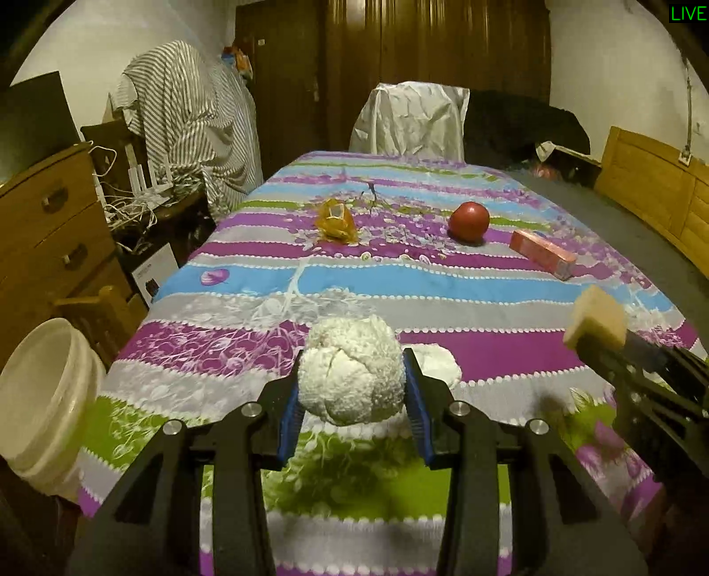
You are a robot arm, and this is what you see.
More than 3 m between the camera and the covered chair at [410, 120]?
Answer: nope
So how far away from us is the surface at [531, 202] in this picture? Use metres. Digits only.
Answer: 0.699
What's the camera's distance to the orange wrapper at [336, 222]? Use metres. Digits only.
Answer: 0.400
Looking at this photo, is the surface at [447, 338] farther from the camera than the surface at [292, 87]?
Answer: nope
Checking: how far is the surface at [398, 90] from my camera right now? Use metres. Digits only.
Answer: 1.262
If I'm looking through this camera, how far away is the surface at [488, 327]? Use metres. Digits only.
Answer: 0.264
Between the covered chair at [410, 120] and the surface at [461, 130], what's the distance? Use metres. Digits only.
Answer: 0.331
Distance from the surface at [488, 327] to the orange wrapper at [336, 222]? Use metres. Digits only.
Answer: 0.262
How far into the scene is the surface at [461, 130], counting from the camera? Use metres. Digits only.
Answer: 1.337
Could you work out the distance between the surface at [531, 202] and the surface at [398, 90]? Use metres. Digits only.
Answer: 1.119
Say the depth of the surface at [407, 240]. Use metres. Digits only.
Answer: 0.417
